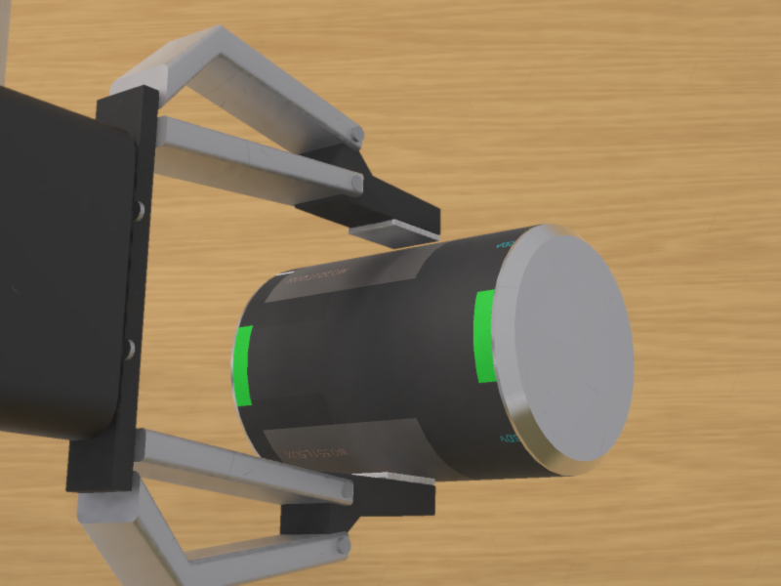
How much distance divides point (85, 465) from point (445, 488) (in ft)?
3.716

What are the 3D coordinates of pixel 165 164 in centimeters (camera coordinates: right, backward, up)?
(-5.9, -34.7, 3.3)

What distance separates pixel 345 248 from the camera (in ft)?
5.009

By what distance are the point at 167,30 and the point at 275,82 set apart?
1314mm

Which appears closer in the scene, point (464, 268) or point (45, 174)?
point (45, 174)

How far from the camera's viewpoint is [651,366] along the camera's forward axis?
147.7cm

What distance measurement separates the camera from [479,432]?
0.372 m

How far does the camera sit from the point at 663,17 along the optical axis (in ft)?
5.371

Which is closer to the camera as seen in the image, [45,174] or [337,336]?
[45,174]

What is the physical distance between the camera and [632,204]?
5.075ft

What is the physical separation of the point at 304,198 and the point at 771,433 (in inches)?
45.80

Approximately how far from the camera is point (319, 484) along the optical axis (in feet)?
1.172

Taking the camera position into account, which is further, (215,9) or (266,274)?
(215,9)

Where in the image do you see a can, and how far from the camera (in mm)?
[440,360], 372 mm

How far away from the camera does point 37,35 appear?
5.336 ft

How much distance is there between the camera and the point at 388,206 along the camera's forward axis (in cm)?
40.0

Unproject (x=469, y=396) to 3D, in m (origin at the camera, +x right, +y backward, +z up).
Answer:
(0.022, -0.368, -0.028)
